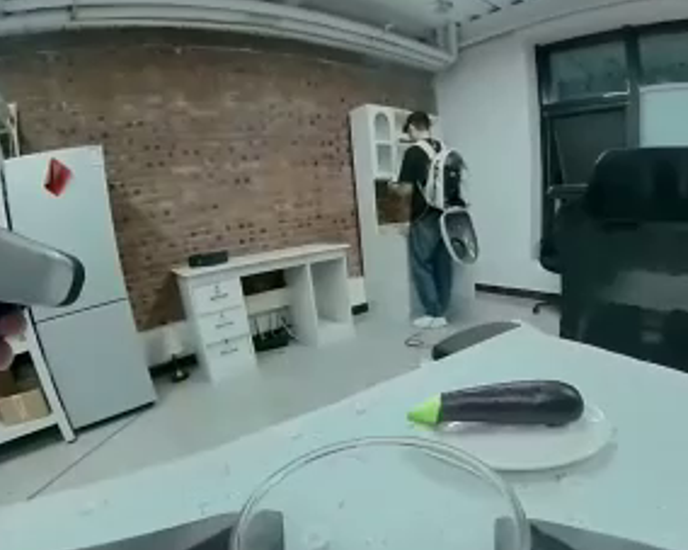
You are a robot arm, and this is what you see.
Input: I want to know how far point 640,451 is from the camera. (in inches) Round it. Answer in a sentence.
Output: Relative to the camera, point 640,451 sits at a depth of 9 in.
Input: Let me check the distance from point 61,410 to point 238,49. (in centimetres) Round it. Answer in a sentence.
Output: Measured in 3D, the distance from point 61,410 to point 238,49 is 287 cm.
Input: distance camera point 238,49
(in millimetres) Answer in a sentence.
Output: Point 238,49 sits 2854 mm from the camera.
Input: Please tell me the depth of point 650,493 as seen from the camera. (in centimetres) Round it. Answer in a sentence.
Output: Looking through the camera, point 650,493 is about 18 cm away.
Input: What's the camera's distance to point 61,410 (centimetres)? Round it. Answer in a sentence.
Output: Point 61,410 lies at roughly 175 cm from the camera.
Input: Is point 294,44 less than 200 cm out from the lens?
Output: no
